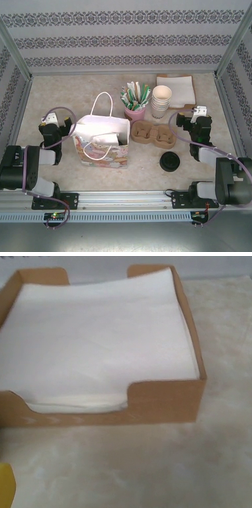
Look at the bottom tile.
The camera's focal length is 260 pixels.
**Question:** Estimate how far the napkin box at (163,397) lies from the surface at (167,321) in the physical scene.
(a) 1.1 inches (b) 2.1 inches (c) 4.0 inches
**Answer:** (c)

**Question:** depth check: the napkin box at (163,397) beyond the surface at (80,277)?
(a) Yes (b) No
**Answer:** (b)

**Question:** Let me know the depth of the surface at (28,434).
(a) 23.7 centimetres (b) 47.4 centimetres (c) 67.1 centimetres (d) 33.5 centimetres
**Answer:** (a)

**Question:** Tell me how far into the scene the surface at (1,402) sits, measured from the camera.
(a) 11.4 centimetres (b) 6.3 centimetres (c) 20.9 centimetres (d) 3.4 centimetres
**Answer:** (c)

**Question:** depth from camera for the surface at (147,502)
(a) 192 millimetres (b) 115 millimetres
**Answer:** (a)

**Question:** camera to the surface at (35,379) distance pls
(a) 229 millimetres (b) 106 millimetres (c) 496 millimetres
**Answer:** (a)

